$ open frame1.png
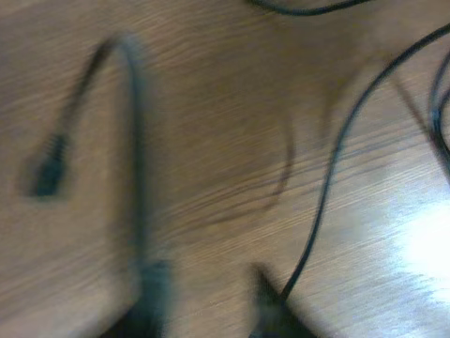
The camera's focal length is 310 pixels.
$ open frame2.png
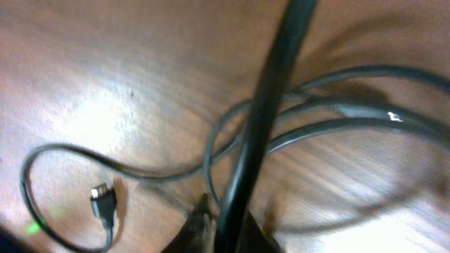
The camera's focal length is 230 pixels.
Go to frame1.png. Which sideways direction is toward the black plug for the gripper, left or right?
left
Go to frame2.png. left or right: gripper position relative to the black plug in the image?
right
